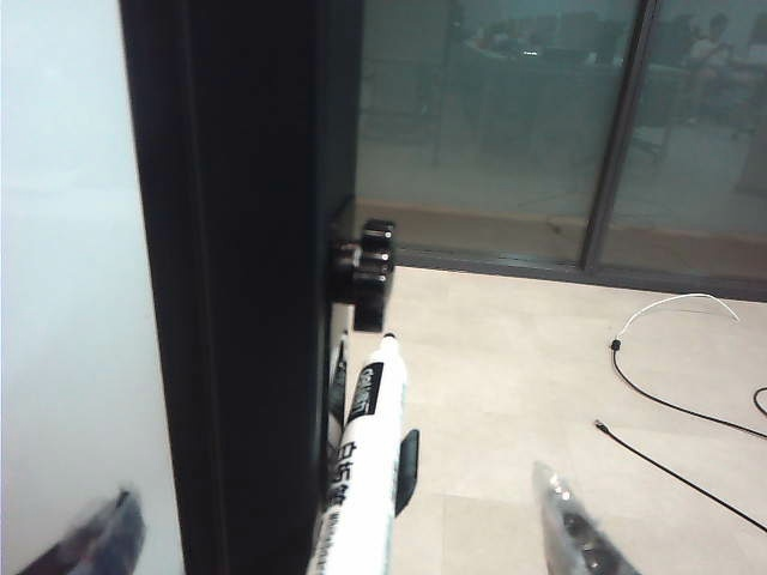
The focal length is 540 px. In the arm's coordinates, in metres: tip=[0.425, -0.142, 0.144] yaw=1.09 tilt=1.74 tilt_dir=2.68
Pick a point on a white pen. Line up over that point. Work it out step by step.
White pen: pixel (369, 445)
Going straight down, the gripper lands at: (336, 546)
Gap right in the picture: about 0.004 m
Gap up in the picture: about 0.028 m
Picture right, in the arm's axes = (cos(yaw), sin(yaw)) = (cos(1.09), sin(1.09)) = (0.462, 0.887)
Picture up, in the arm's axes = (-sin(yaw), cos(yaw)) = (-0.887, 0.462)
Move = gap right * picture right + gap up * picture up = 0.004 * (0.462, 0.887) + 0.028 * (-0.887, 0.462) = (-0.023, 0.016) m
New position = tip + move = (0.425, -0.142) + (-0.023, 0.016) = (0.402, -0.126) m
Length of the move = sqrt((-0.023)^2 + 0.016^2) = 0.028 m
Lined up to begin with (within 0.02 m)? 0.028 >= 0.02, so no
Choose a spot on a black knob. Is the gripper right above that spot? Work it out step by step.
Black knob: pixel (366, 256)
Going straight down, the gripper lands at: (336, 546)
Gap right in the picture: about 0.001 m
Gap up in the picture: about 0.020 m
Picture right, in the arm's axes = (cos(yaw), sin(yaw)) = (cos(1.09), sin(1.09)) = (0.462, 0.887)
Picture up, in the arm's axes = (-sin(yaw), cos(yaw)) = (-0.887, 0.462)
Move = gap right * picture right + gap up * picture up = 0.001 * (0.462, 0.887) + 0.020 * (-0.887, 0.462) = (-0.017, 0.010) m
New position = tip + move = (0.425, -0.142) + (-0.017, 0.010) = (0.408, -0.132) m
Length of the move = sqrt((-0.017)^2 + 0.010^2) = 0.01972 m
Lined up (within 0.02 m)? 0.01972 < 0.02, so yes
